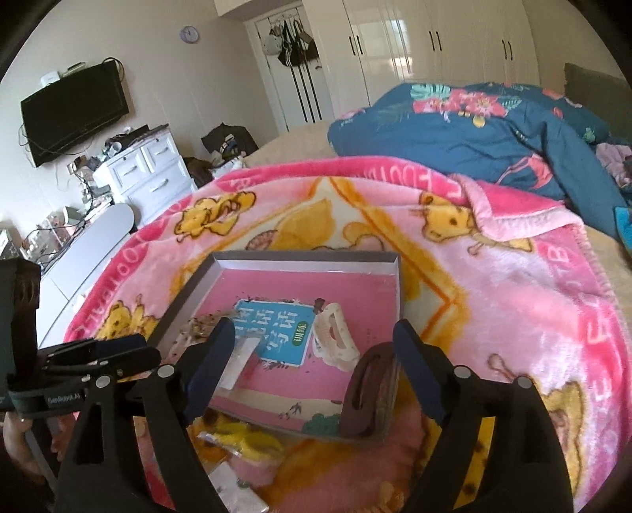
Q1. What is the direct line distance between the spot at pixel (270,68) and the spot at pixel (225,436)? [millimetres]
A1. 3636 millimetres.

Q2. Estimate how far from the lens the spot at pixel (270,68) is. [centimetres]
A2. 248.6 centimetres.

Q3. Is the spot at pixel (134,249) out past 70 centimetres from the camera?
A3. No.

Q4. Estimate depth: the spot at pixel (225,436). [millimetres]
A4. 161 millimetres.

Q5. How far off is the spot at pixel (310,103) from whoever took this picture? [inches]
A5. 109.3 inches.

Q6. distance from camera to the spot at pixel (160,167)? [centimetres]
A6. 123.6 centimetres.

